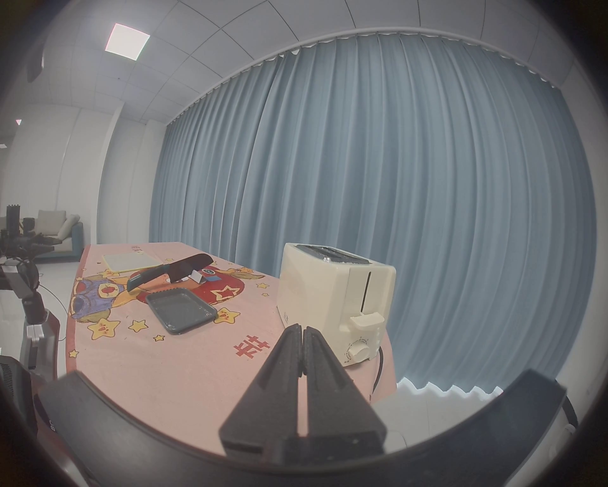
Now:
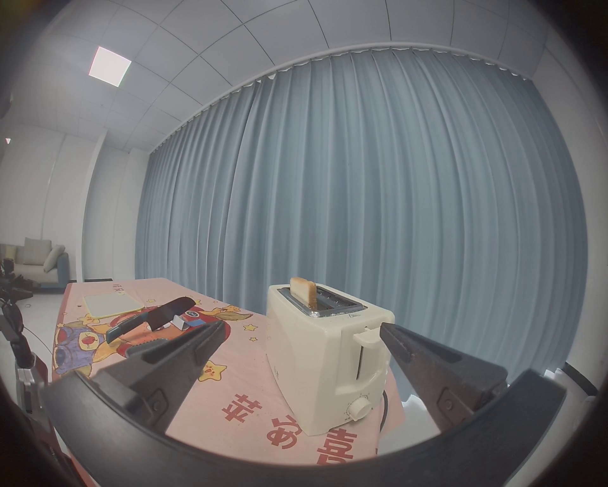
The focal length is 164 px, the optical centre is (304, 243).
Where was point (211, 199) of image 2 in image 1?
[228, 171]
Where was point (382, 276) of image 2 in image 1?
[390, 257]
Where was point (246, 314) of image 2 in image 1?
[259, 275]
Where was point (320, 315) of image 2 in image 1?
[332, 260]
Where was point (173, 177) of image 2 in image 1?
[190, 148]
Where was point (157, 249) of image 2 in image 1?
[172, 218]
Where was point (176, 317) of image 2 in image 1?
[194, 271]
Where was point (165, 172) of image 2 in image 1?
[183, 144]
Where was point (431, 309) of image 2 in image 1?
[433, 295]
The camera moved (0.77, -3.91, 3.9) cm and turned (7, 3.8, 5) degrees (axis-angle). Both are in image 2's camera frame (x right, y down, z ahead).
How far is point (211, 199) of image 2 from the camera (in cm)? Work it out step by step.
Match in image 1: (228, 171)
Lens distortion: too large to triangulate
Estimated depth ~ 139.2 cm
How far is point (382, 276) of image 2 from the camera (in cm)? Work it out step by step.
Match in image 1: (390, 257)
Lens distortion: too large to triangulate
Estimated depth ~ 83.9 cm
